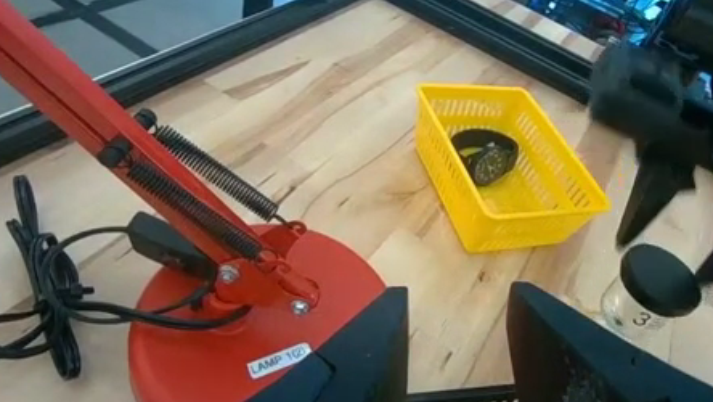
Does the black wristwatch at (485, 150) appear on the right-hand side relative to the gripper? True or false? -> true
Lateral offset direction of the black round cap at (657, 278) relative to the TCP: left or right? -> right
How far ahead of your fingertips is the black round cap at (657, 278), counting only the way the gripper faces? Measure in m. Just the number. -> 0.158
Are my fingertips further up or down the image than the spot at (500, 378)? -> up
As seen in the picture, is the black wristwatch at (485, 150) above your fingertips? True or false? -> true
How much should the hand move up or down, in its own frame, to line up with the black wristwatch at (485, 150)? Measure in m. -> down 0.043
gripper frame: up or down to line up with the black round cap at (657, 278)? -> down
